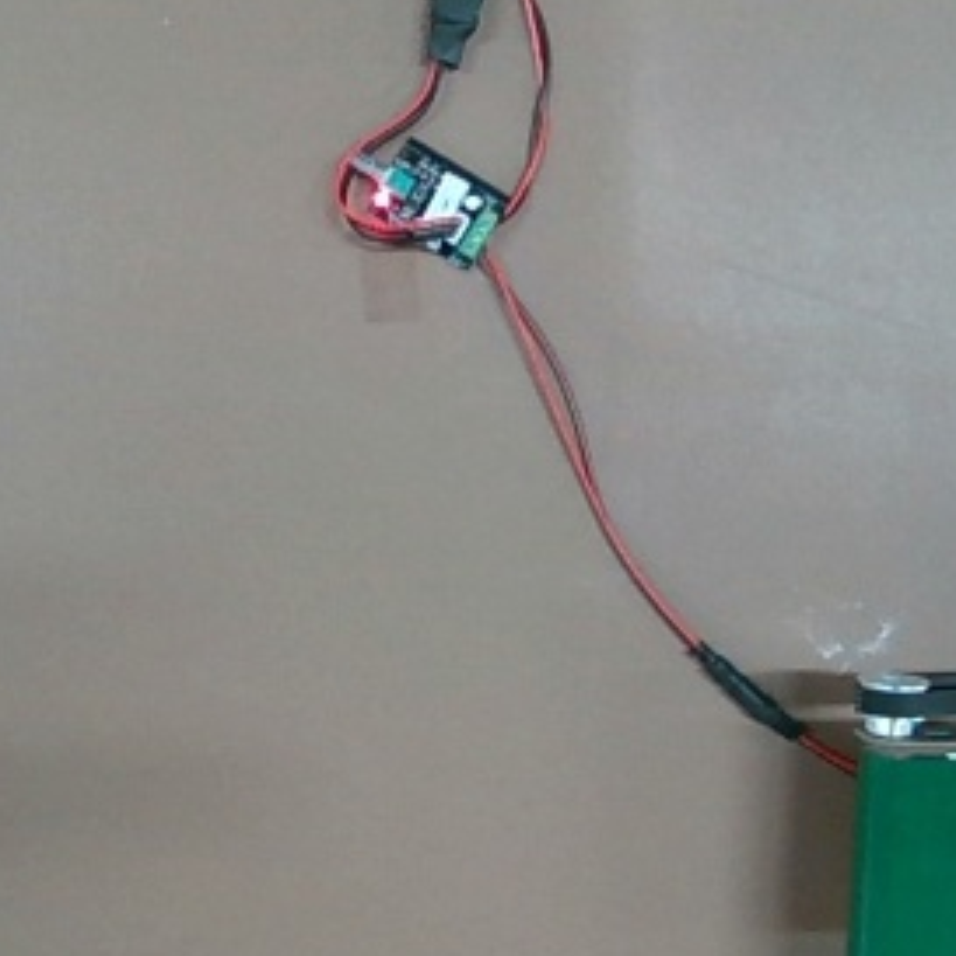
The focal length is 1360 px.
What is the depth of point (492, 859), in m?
0.60
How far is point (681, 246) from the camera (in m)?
0.57
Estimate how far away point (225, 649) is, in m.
0.58
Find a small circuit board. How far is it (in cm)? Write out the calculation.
Pixel: (425, 190)
Edge pixels: (384, 172), (489, 235)
Size in the image = √((489 − 384)² + (235 − 172)²) = 122 px
True size ≈ 5.0 cm
Depth = focal length × true size / size in the image = 1360 × 5.0 / 122 = 55.7 cm
